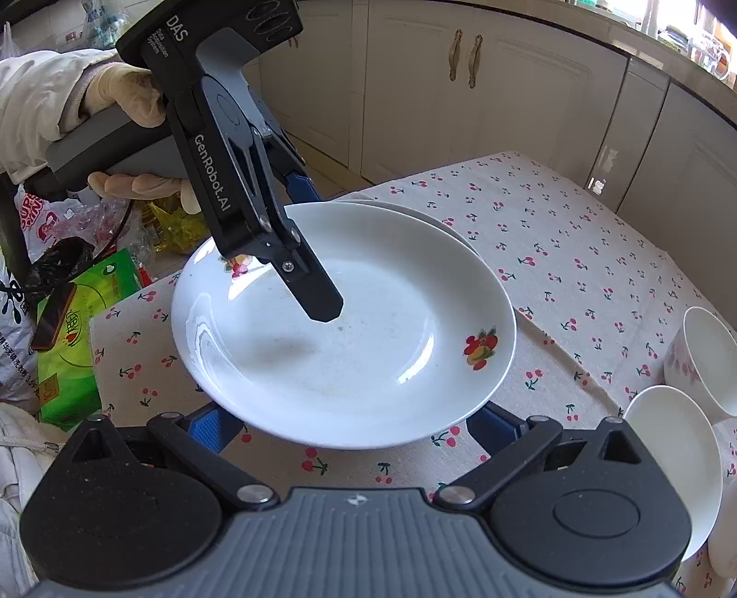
Next: the surface at (504, 329) or the surface at (613, 313), which is closer to the camera?
The surface at (504, 329).

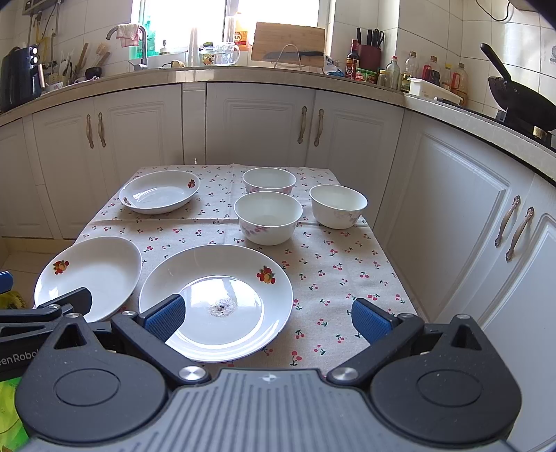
Next: the surface at (368, 83) or the surface at (374, 180), which is closer to the camera?
The surface at (368, 83).

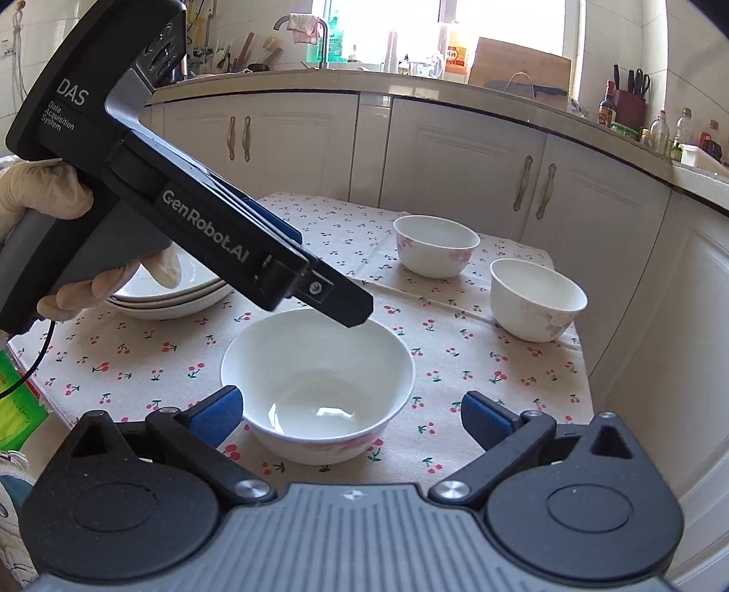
Next: the surface at (361, 23) or the surface at (521, 204), which is closer to the camera?
The surface at (521, 204).

